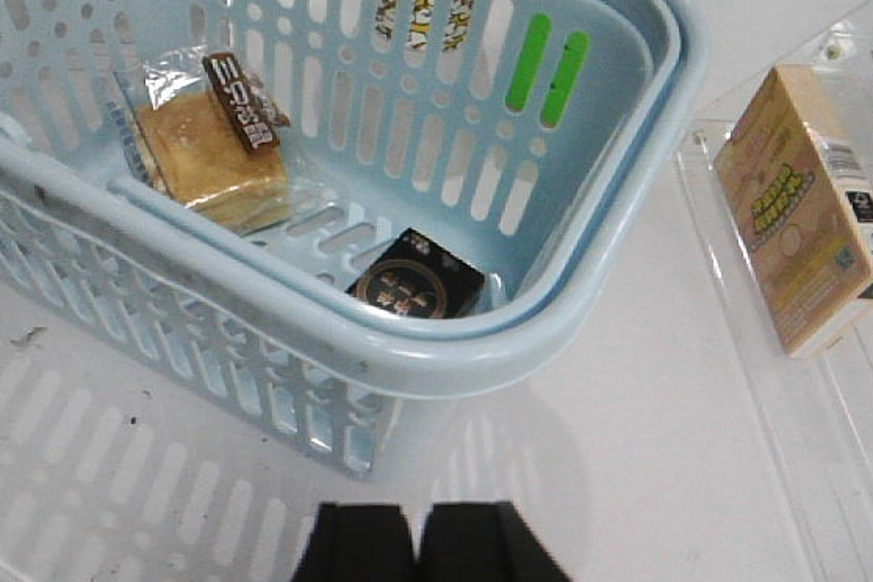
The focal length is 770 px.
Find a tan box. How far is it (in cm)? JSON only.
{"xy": [826, 258], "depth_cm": 41.2}
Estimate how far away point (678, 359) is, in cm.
44.7
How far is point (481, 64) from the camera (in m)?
0.382
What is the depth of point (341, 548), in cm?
10.0
